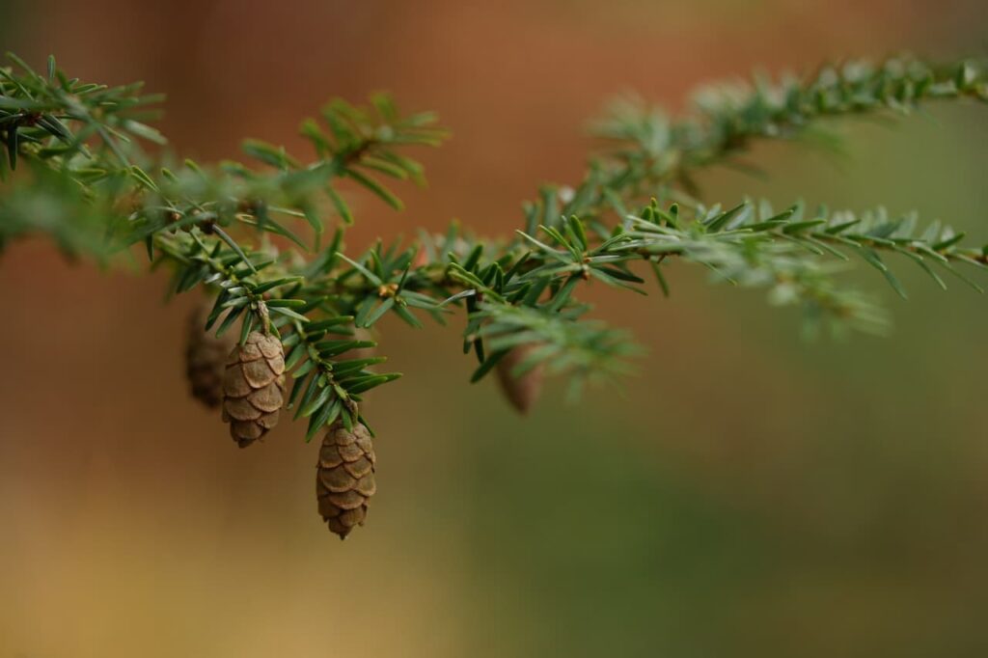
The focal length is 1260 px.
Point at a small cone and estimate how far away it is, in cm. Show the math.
Position in the image: (344, 478)
Edges: (341, 538), (342, 423)
Size in pixels = √((342 - 341)² + (538 - 423)²) = 115 px
Physical size ≈ 2.0 cm
Depth = focal length × physical size / size in pixels = 1260 × 2.0 / 115 = 21.9 cm
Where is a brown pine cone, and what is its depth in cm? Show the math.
Position in the image: (253, 387)
Edges: (244, 447), (260, 333)
Size in pixels = √((260 - 244)² + (447 - 333)²) = 115 px
Physical size ≈ 1.9 cm
Depth = focal length × physical size / size in pixels = 1260 × 1.9 / 115 = 20.8 cm
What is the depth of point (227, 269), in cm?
22.2
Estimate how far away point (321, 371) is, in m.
0.218
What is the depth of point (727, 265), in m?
0.196
